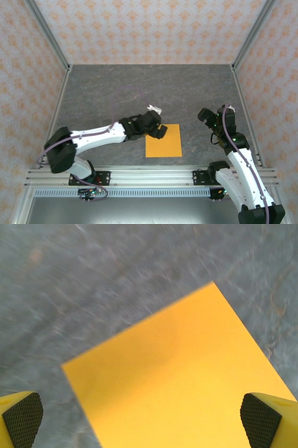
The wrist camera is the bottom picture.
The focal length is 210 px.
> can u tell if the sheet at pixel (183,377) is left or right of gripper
right
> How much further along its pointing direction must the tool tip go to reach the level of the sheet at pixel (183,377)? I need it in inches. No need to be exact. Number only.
4
